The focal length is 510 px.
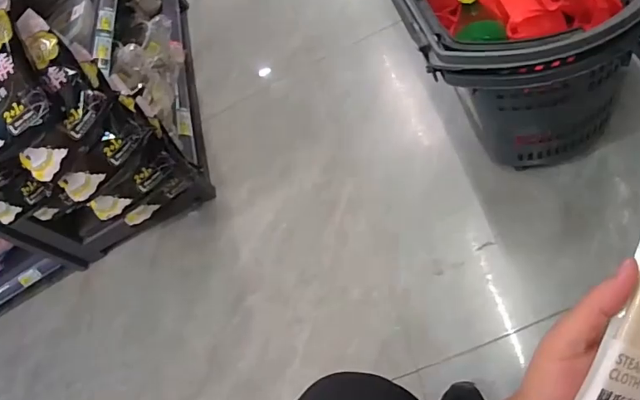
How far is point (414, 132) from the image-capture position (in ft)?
3.644

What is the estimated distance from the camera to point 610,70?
25.70 inches

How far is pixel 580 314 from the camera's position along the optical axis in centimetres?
23.9

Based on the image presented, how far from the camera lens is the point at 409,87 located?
1.164 metres

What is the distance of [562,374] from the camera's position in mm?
240

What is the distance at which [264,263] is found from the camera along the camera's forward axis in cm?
112.6

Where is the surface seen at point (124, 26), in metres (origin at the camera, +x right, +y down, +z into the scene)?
(-0.585, -0.519, 1.377)

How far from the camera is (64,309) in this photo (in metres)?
1.399

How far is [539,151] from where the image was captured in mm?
843

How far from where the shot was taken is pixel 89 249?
52.68 inches
